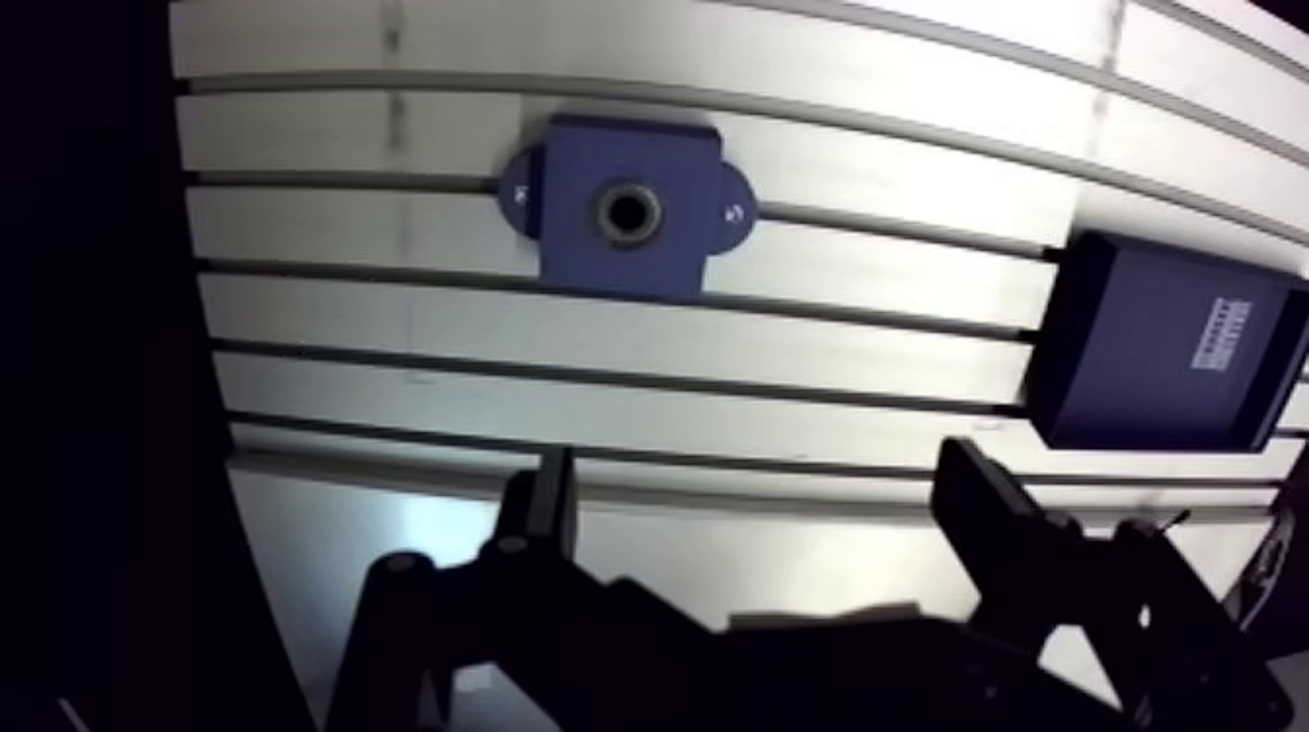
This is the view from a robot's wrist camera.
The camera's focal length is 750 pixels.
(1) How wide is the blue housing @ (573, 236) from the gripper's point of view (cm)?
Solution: About 7.8 centimeters, judging by the image.
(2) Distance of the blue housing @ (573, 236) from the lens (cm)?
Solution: Approximately 32.6 centimeters.
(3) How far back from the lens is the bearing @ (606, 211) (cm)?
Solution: Its depth is about 32.0 centimeters.
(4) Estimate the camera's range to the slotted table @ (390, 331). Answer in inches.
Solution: Estimated at 15.0 inches.
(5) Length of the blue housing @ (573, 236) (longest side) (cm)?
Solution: That's around 12.0 centimeters.
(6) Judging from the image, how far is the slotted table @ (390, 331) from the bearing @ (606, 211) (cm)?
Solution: About 14.0 centimeters, straight-line.
